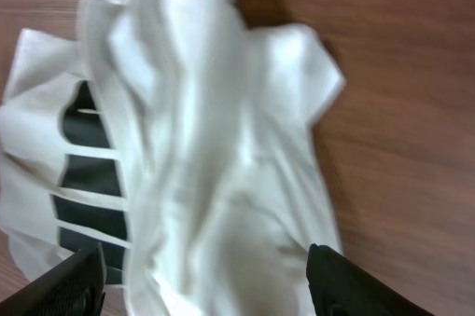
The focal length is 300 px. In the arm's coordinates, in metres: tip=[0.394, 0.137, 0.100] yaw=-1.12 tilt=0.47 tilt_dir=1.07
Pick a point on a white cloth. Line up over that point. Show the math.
White cloth: at (214, 91)
Where the gripper would land: (249, 207)
Error right in the image ≈ -0.018 m
Error up in the image ≈ 0.061 m
Image right, in the arm's axes = (cos(yaw), sin(yaw)) = (cos(-1.12), sin(-1.12)) = (0.436, -0.900)
Image up, in the arm's axes = (-sin(yaw), cos(yaw)) = (0.900, 0.436)
Move = error right · image right + error up · image up = -0.018 · (0.436, -0.900) + 0.061 · (0.900, 0.436) = (0.047, 0.043) m
New position = tip + move = (0.394, 0.137) + (0.047, 0.043) = (0.441, 0.180) m
Distance to move = √(0.047² + 0.043²) = 0.064 m
Lined up before the move (within 0.02 m)? 0.064 ≥ 0.02, so no
